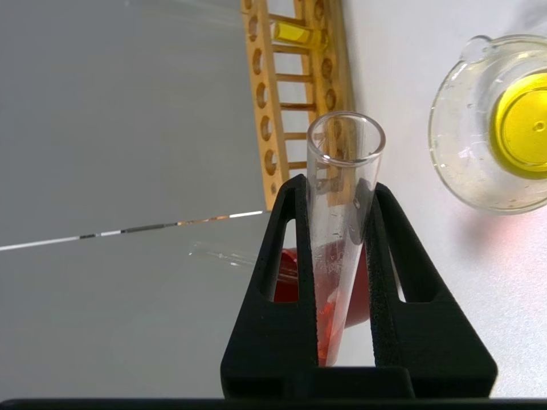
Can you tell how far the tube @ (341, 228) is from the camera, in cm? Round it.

~12 centimetres.

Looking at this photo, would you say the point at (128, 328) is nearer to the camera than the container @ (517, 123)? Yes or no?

No.

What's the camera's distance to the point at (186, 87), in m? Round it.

~0.50 metres.

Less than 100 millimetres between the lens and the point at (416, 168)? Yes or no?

No.

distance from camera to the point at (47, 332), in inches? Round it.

~17 inches.

